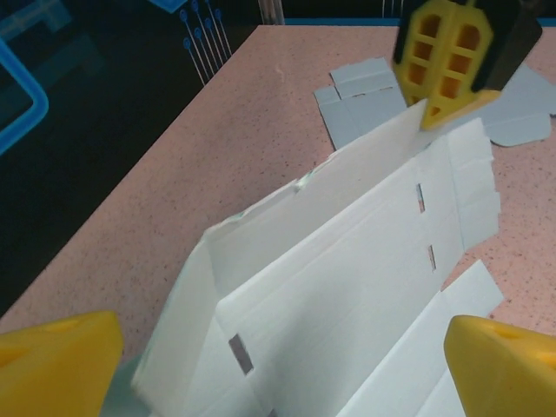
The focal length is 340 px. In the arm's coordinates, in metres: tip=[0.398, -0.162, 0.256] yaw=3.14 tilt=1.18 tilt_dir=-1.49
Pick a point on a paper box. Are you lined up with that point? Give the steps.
Paper box: at (306, 310)
Where the gripper would land if lowered vertically: (322, 402)
Gap right in the picture ≈ 0.000 m
Gap up in the picture ≈ 0.031 m
Picture right, in the arm's axes = (cos(yaw), sin(yaw)) = (cos(3.14), sin(3.14)) = (-1.000, 0.002)
Picture up, in the arm's axes = (-sin(yaw), cos(yaw)) = (-0.002, -1.000)
Move = gap right × picture right + gap up × picture up = 0.000 × (-1.000, 0.002) + 0.031 × (-0.002, -1.000) = (0.000, -0.031) m
Target = tip + move = (0.398, -0.162) + (0.000, -0.031) = (0.398, -0.193) m
Length of the move = √(0.000² + (-0.031)²) = 0.031 m
Lined up (within 0.02 m)? 0.031 ≥ 0.02, so no
